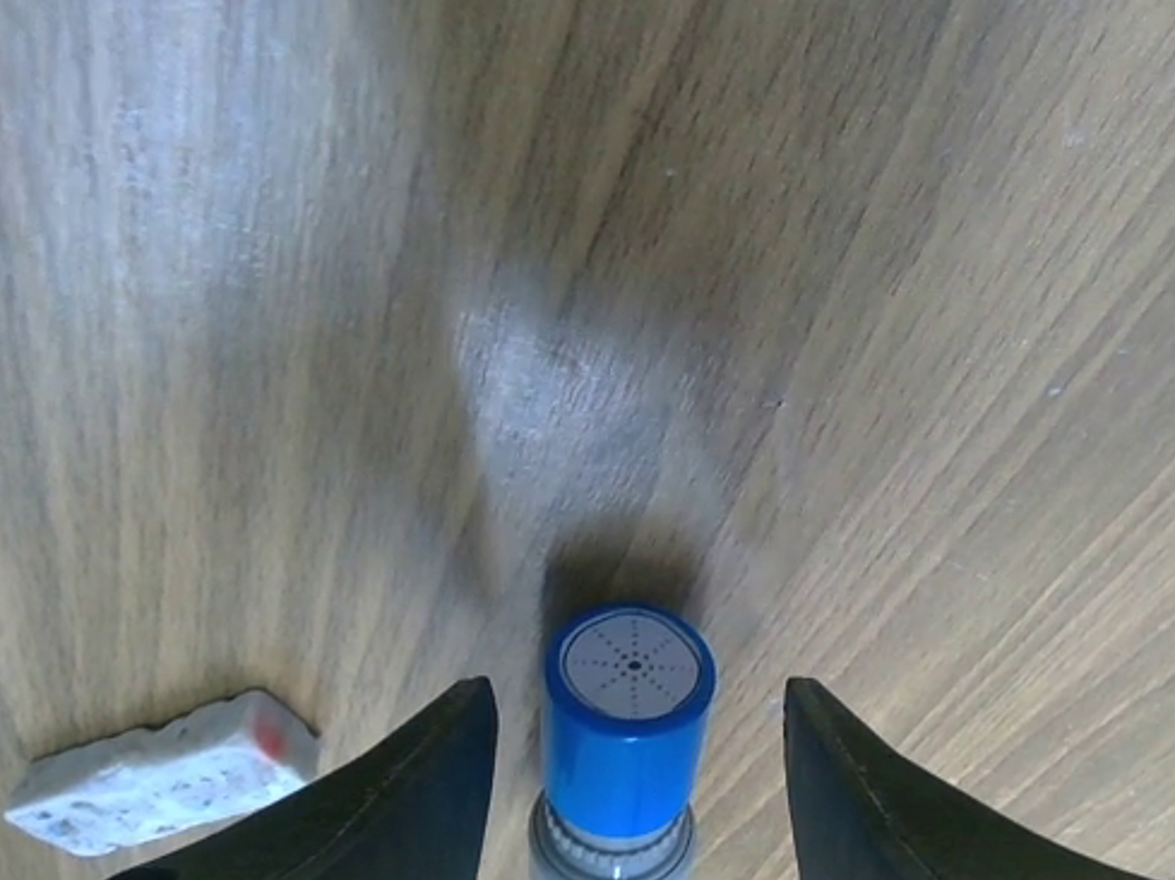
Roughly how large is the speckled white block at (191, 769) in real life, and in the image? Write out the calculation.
Real span: about 5.6 cm
Opposite edges: (18, 826), (309, 732)
Apparent span = sqrt((309 - 18)^2 + (826 - 732)^2) = 306 px
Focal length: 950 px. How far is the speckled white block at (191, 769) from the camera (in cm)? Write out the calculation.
Depth = focal length * real span / apparent span = 950 * 5.6 / 306 = 17.4 cm
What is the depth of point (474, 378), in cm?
12.4
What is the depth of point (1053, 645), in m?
0.180
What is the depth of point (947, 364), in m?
0.129
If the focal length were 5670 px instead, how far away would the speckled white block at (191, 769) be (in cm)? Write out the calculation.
Depth = focal length * real span / apparent span = 5670 * 5.6 / 306 = 103.8 cm
